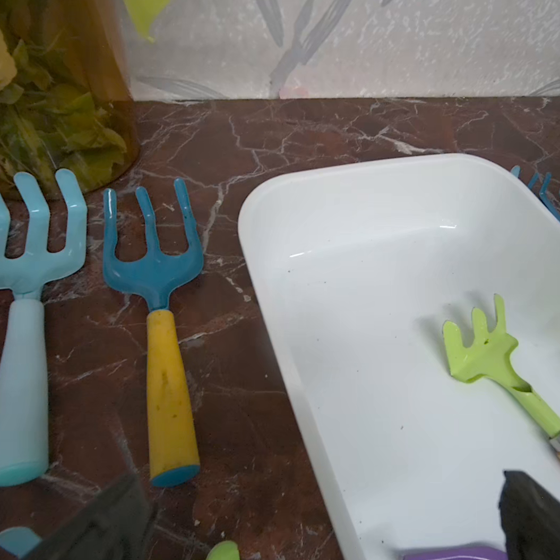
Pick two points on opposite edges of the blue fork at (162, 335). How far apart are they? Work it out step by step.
True size ≈ 21.1 cm
Edge pixels: (142, 187), (183, 482)
Size in pixels = √((183 − 142)² + (482 − 187)²) = 298 px
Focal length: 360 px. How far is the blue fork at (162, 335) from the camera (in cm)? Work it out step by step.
Distance from the camera = focal length × true size ÷ size in pixels = 360 × 21.1 ÷ 298 = 25.5 cm
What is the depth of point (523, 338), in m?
0.305
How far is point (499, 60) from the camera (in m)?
0.559
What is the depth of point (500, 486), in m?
0.233
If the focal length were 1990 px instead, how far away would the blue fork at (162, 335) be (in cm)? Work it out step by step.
Distance from the camera = focal length × true size ÷ size in pixels = 1990 × 21.1 ÷ 298 = 140.9 cm
